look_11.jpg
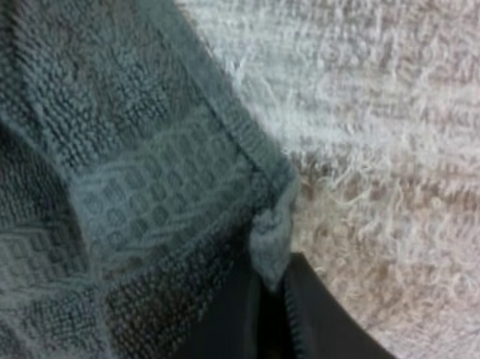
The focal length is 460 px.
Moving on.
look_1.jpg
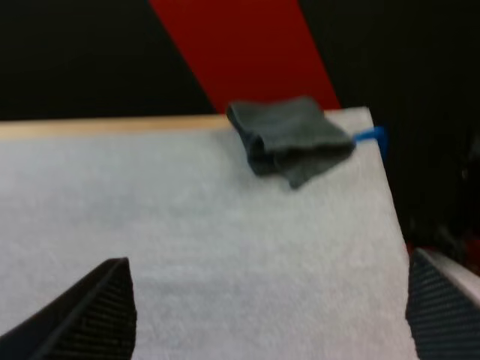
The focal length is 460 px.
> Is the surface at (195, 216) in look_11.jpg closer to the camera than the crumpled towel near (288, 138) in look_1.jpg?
yes
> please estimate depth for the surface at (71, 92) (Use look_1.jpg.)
about 1.009m
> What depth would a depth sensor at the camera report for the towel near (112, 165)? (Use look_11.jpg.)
about 0.134m
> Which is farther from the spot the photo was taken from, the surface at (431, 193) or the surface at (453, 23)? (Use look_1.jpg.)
the surface at (431, 193)
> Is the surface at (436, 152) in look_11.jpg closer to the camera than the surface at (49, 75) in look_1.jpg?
yes
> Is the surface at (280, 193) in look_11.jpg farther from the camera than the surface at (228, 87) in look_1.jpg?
no
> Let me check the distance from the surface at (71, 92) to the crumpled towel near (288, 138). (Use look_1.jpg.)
about 0.594m
